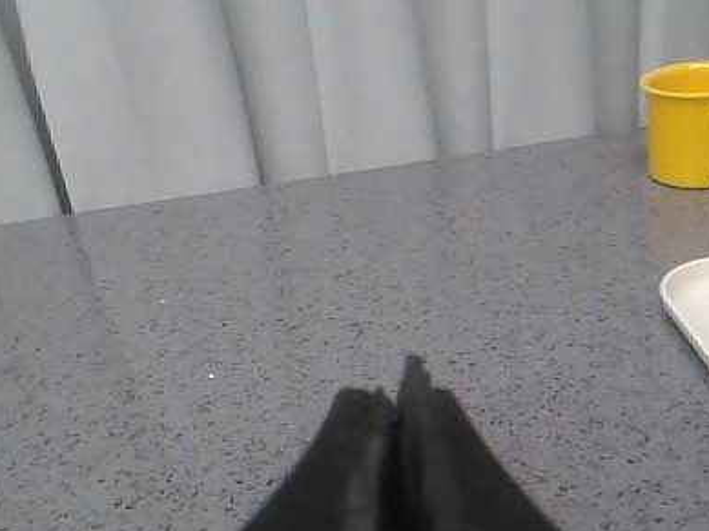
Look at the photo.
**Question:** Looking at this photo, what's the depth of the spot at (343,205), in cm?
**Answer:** approx. 65.7 cm

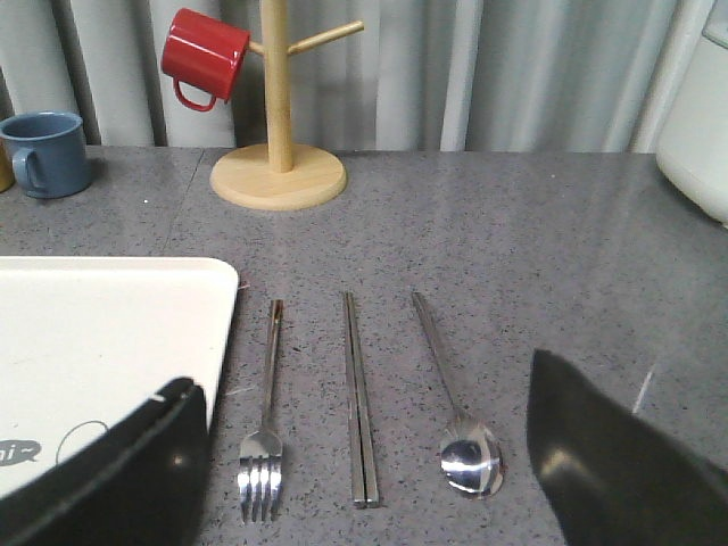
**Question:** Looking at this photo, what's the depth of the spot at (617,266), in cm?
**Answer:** approx. 51.3 cm

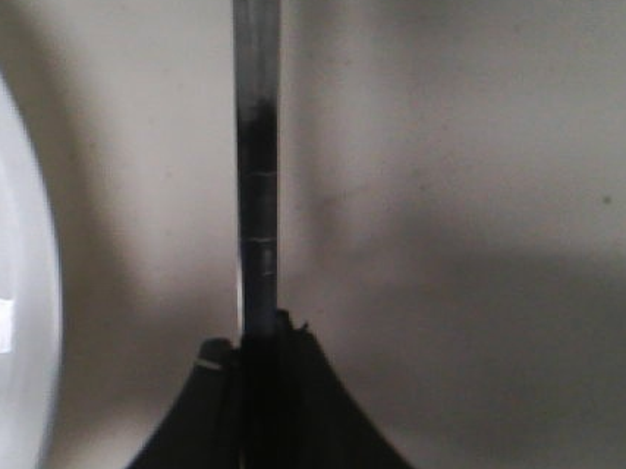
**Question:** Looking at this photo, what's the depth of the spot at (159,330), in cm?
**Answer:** approx. 14.7 cm

